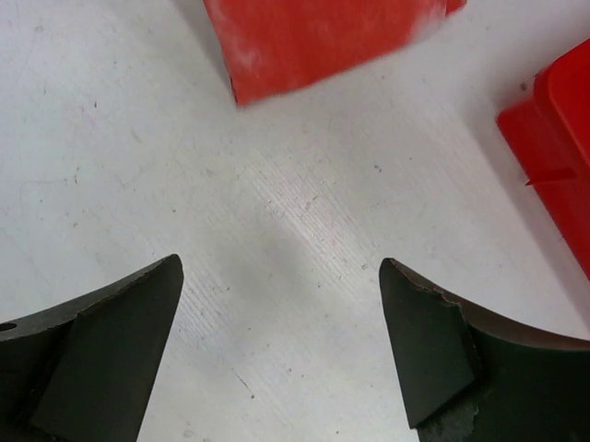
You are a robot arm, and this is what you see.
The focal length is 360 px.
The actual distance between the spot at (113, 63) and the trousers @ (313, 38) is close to 14.8 centimeters.
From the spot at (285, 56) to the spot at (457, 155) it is 15.4 centimeters.
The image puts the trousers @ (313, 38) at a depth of 25.4 centimeters.
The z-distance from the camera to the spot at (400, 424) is 28.5 centimeters.
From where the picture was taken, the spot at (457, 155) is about 28.7 centimeters away.
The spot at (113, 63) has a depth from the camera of 26.3 centimeters.
